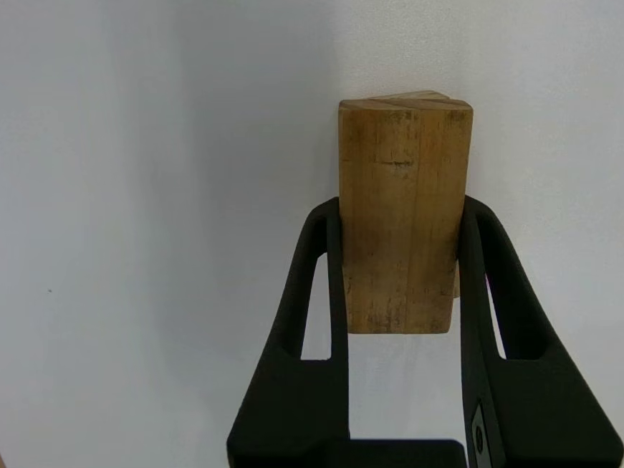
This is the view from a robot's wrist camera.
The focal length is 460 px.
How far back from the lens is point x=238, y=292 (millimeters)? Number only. 209
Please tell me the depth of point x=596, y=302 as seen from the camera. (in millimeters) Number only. 208
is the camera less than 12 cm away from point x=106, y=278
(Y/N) N
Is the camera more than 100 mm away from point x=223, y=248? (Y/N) Y
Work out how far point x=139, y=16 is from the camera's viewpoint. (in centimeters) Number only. 17.5
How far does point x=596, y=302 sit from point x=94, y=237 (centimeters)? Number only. 22.8
